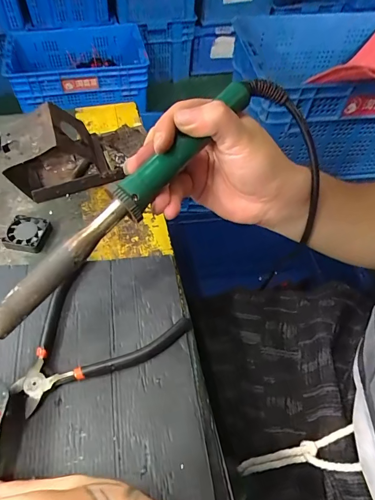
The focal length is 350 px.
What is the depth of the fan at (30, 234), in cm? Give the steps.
Edges: (7, 230), (48, 237)
True span ≈ 4.6 cm
Span in pixels = √((48 - 7)² + (237 - 230)²) = 42 px
Depth = focal length · true span / span in pixels = 350 · 4.6 / 42 = 38.3 cm
